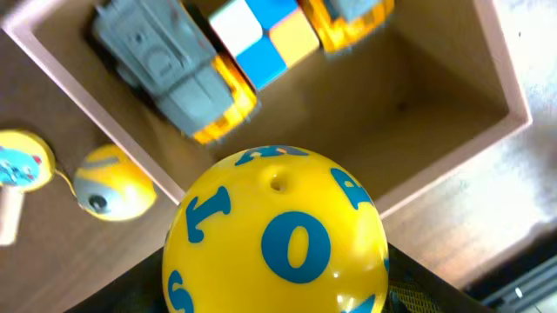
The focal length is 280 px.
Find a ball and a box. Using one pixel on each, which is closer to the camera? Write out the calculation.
Ball: pixel (275, 247), depth ≈ 6.3 cm
Box: pixel (399, 105), depth ≈ 24.9 cm
Depths: 6.3 < 24.9
Closer: ball
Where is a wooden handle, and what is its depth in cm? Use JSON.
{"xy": [16, 196], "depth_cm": 23.3}
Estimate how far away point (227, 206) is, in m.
0.066
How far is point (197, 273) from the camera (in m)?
0.063
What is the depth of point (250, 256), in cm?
6.2
